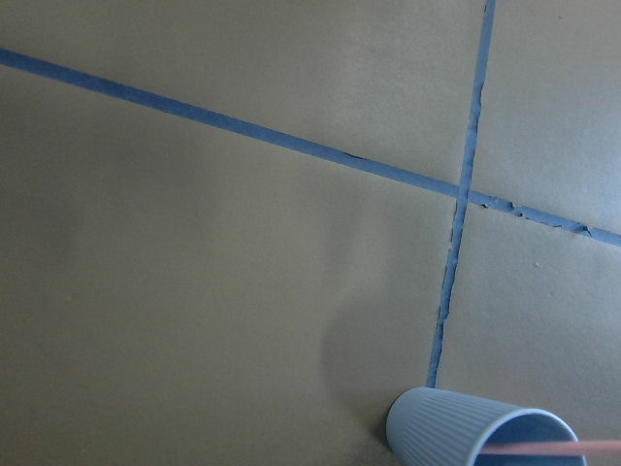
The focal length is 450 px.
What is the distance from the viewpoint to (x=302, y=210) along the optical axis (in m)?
0.323

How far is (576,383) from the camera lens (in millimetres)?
383

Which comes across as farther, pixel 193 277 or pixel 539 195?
pixel 539 195

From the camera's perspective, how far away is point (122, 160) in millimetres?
291

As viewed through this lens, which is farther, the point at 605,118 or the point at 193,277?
the point at 605,118

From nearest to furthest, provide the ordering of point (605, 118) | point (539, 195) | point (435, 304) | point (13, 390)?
1. point (13, 390)
2. point (435, 304)
3. point (539, 195)
4. point (605, 118)

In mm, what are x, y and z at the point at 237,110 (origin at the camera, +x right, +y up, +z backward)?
(-51, 87, -315)

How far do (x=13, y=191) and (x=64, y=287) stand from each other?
0.215 feet

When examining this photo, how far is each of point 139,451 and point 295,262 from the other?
0.155m

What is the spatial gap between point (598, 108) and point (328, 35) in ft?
0.865

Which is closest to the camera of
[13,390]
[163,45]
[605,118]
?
[13,390]

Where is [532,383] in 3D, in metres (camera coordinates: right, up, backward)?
(0.182, -0.122, -0.370)

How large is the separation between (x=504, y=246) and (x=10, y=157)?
0.359 m

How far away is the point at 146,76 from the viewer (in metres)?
0.299

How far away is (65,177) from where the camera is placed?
0.280 metres

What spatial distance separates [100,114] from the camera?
28.9 cm

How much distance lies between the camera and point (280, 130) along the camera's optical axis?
32.3 cm

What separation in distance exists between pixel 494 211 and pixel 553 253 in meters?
0.069

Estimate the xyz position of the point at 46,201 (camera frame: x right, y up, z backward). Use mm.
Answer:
(-162, 21, -276)

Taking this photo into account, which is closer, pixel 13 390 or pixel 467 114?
pixel 13 390

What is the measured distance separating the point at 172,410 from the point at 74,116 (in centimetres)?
19.7

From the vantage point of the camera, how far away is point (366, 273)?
334mm

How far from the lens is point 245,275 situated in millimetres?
308
